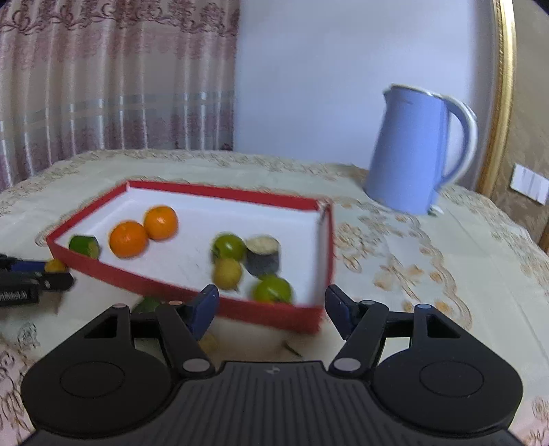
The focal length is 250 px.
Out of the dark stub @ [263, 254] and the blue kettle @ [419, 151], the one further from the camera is the blue kettle.
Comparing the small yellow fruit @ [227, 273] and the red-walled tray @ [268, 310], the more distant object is the small yellow fruit.
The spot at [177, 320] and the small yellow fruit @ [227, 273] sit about 14 cm from each other.
